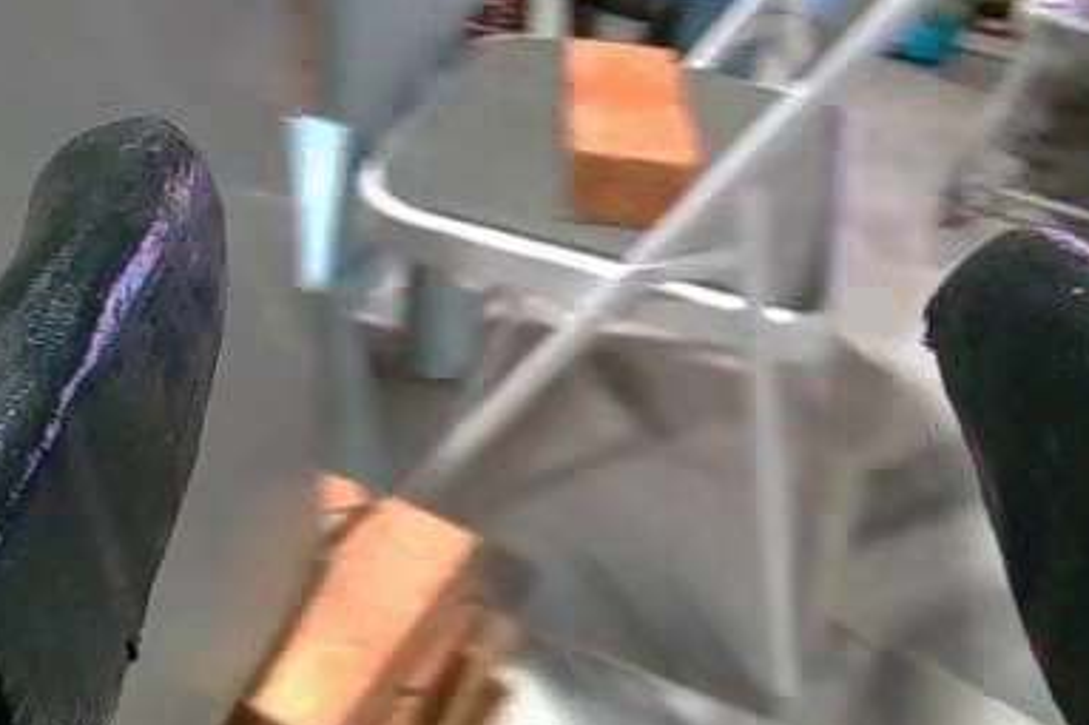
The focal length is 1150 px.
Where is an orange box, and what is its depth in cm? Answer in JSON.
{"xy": [632, 129], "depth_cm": 85.7}
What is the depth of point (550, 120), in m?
0.958
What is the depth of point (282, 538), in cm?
74.6
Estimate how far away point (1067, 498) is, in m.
0.081
